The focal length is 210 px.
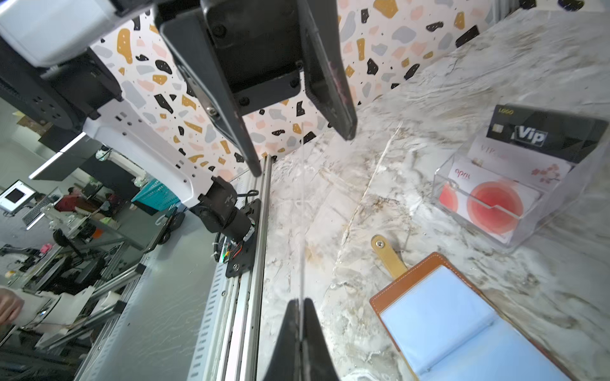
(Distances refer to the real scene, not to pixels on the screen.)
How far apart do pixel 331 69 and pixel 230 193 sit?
39.3 centimetres

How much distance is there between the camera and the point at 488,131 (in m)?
0.280

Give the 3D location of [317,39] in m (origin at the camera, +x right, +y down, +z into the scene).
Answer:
(0.009, -0.070, 0.107)

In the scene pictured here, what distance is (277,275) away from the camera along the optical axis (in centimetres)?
38.8

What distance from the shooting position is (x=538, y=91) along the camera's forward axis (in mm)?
333

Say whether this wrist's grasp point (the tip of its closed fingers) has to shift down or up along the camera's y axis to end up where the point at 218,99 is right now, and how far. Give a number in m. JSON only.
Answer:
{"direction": "up", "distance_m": 0.089}

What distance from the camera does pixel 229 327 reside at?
375 mm

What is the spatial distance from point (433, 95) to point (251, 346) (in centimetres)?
57.2

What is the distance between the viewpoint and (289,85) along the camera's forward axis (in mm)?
160

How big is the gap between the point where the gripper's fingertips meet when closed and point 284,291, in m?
0.290

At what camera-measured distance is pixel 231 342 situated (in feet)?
1.153

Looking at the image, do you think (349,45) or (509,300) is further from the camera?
(349,45)

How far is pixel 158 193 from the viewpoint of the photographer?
0.872m

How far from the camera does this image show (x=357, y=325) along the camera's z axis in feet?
0.874

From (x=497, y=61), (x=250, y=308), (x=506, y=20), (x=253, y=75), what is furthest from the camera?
(x=506, y=20)

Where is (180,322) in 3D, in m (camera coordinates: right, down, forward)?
(-0.252, 0.265, 0.449)

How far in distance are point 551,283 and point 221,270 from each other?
0.509 meters

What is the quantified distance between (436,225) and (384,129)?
260mm

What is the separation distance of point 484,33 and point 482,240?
520 millimetres

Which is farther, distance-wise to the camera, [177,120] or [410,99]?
[177,120]

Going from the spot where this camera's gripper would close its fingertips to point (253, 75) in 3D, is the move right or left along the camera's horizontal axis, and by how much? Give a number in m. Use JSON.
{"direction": "left", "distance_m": 0.032}

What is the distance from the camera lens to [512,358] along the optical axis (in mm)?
182

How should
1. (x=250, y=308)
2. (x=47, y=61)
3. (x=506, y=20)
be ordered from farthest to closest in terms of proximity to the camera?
(x=506, y=20), (x=250, y=308), (x=47, y=61)

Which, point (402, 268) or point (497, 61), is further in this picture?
point (497, 61)

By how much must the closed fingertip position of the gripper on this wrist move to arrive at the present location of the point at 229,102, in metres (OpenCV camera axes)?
(-0.032, -0.088, 0.006)

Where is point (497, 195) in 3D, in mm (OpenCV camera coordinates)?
(215, 7, 233)

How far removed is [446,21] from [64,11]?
0.732 metres
